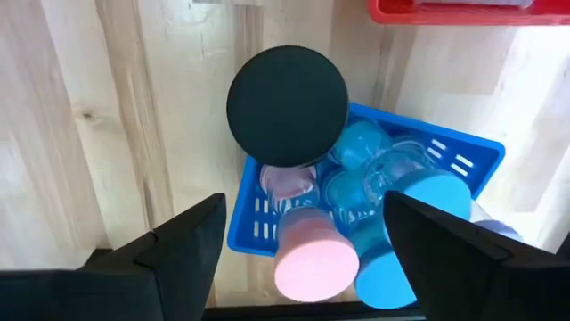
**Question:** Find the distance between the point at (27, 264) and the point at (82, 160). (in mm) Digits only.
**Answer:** 130

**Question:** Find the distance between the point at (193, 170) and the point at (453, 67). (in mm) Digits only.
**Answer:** 210

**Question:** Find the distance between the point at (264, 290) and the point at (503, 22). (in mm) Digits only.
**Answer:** 291

